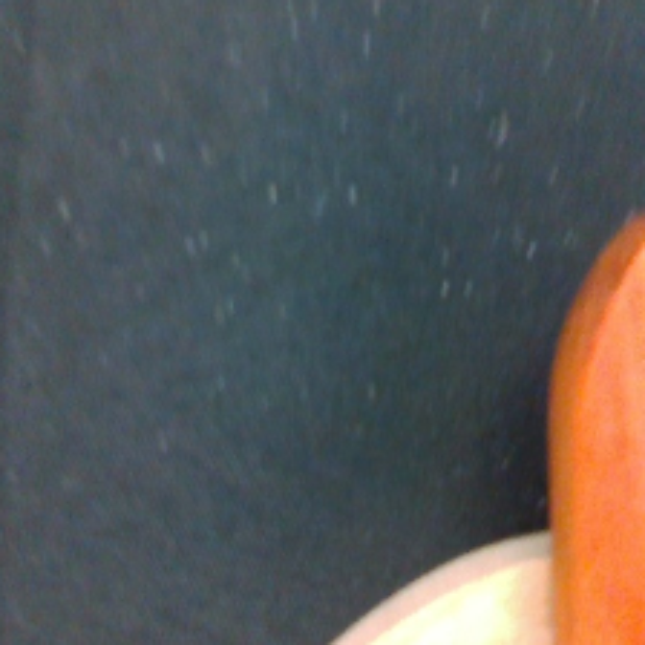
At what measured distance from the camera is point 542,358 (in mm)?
92

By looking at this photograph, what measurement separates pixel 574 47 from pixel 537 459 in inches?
1.41

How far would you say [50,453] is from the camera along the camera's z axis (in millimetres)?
92

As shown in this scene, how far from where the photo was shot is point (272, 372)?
0.09m

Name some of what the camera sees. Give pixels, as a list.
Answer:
- orange handle [603,462]
- pale disc [462,606]

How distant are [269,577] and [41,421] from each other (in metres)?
0.03

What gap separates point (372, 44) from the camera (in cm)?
9.2

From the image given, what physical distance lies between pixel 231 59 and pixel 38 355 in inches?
1.41

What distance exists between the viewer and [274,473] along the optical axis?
9.3 centimetres

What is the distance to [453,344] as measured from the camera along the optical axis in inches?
3.64

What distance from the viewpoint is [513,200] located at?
0.09 meters

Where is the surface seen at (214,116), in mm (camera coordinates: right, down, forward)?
(-15, -18, 92)

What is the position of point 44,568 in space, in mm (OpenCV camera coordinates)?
(-37, 21, 92)

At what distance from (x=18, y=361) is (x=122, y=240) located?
17 mm

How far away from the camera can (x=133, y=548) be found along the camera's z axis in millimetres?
93
